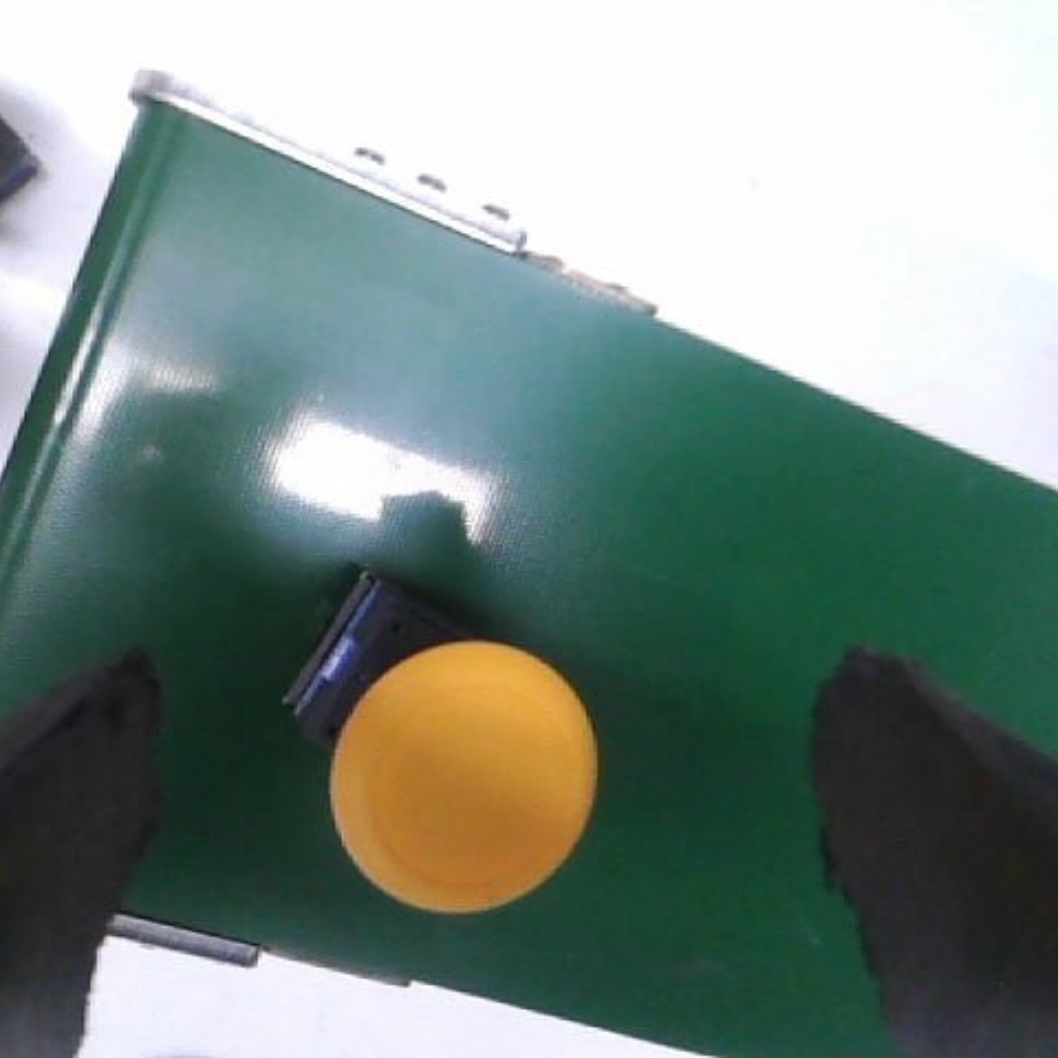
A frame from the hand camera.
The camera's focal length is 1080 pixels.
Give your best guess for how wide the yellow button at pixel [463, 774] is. 0.039 meters
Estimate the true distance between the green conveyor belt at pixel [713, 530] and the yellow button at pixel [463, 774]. 0.100 meters
